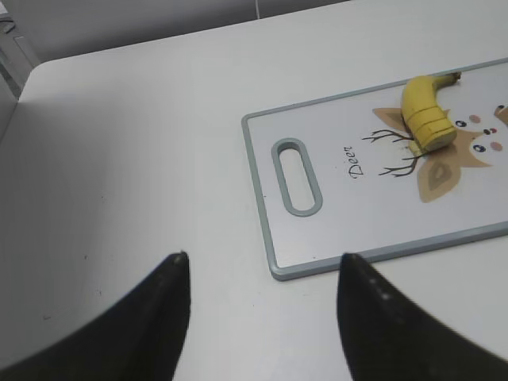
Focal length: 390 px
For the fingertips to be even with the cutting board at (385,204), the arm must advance 25 cm.
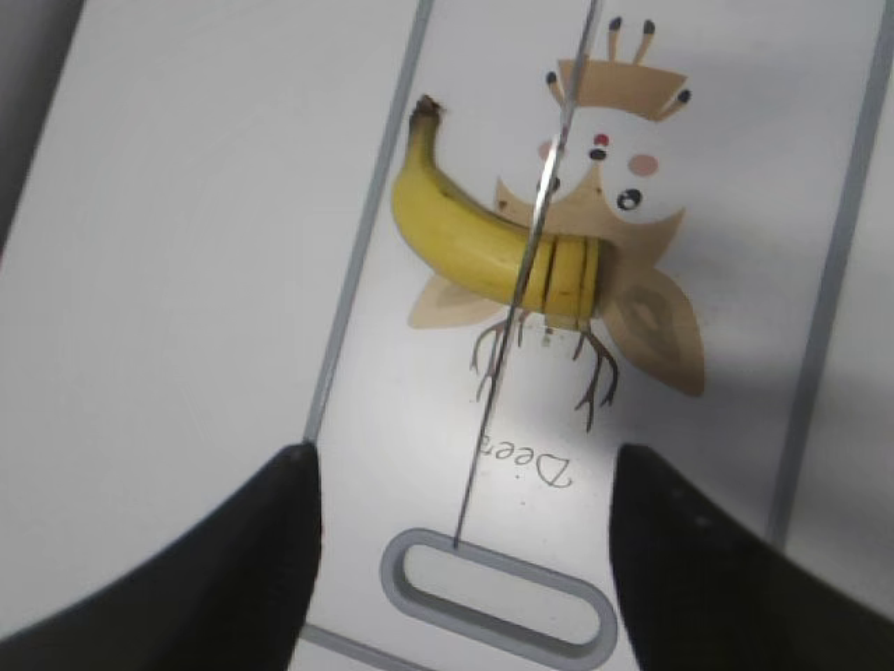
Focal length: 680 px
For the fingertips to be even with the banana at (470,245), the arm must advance 19 cm.
